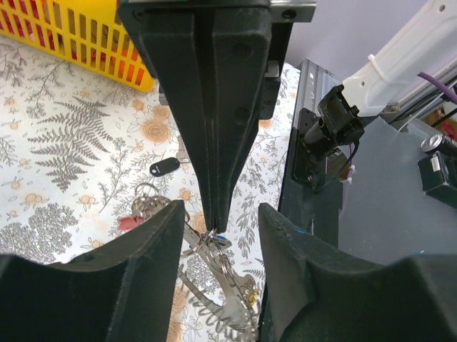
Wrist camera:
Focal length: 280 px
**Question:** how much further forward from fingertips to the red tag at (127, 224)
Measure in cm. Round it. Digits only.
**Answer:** 10

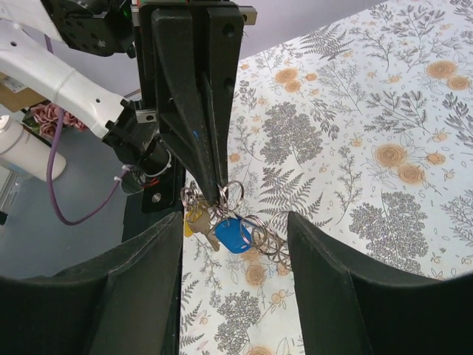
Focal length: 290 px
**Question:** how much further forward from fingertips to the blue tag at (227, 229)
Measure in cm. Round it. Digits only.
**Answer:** 2

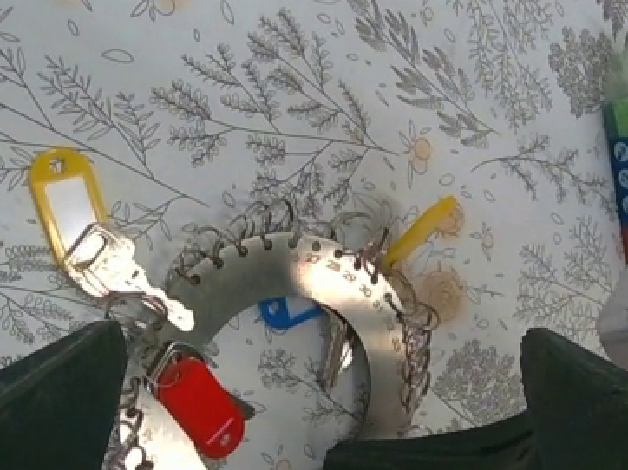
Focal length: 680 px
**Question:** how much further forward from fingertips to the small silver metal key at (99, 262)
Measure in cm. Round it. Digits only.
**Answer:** 8

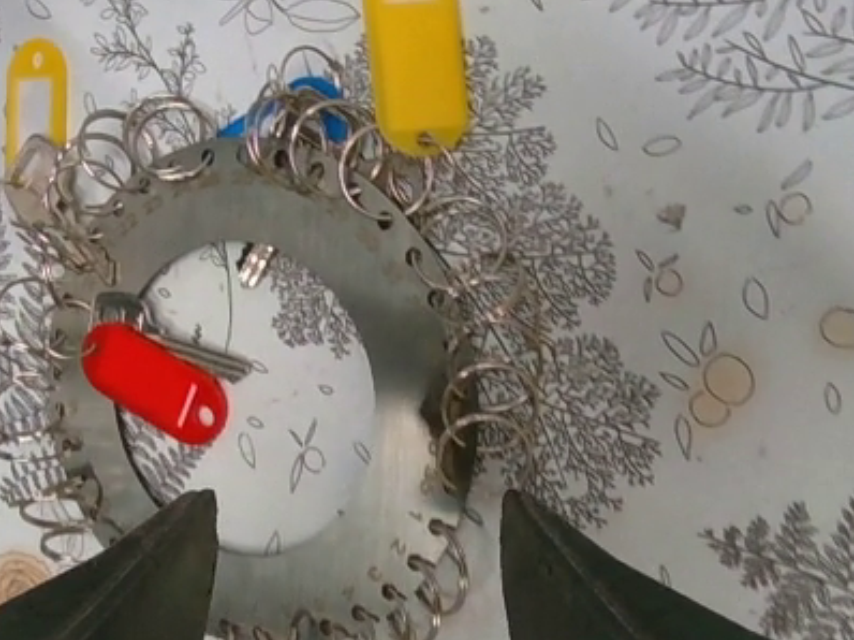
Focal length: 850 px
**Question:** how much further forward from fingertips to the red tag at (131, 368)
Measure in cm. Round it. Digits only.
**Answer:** 8

